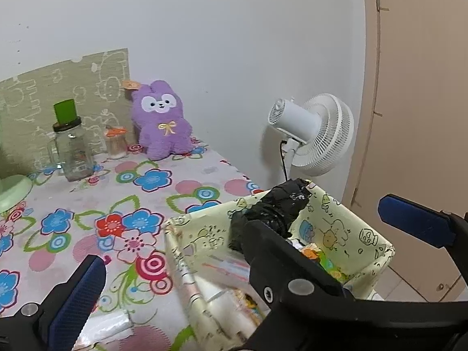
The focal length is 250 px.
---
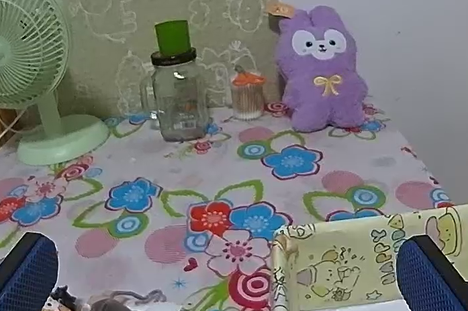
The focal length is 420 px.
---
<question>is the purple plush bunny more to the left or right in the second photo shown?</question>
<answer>right</answer>
